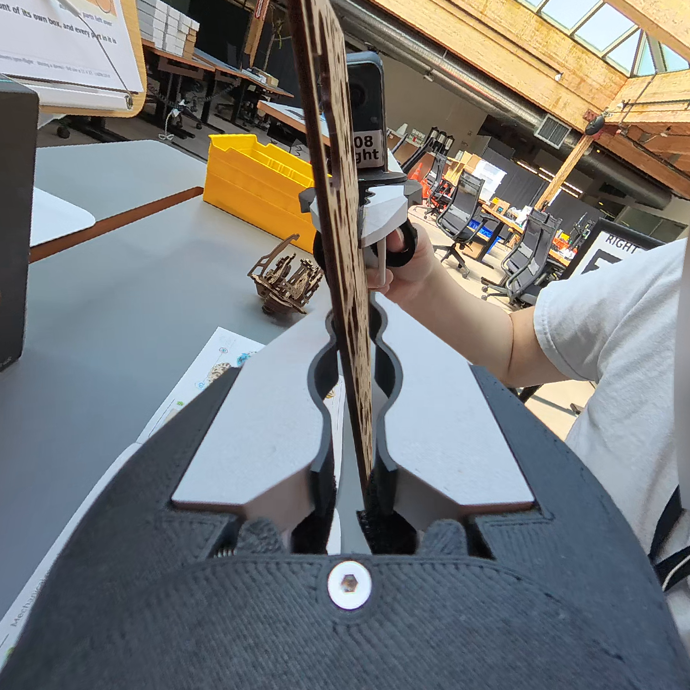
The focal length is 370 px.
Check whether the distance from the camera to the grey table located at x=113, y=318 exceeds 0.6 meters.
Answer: no
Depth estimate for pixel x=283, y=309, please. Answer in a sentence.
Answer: From the lens, pixel x=283, y=309 is about 0.417 meters away.
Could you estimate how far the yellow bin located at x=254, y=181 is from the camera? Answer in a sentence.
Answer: The yellow bin located at x=254, y=181 appears at a camera distance of 0.583 meters.
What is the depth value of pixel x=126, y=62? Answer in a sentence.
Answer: The range from the camera to pixel x=126, y=62 is 0.362 meters.
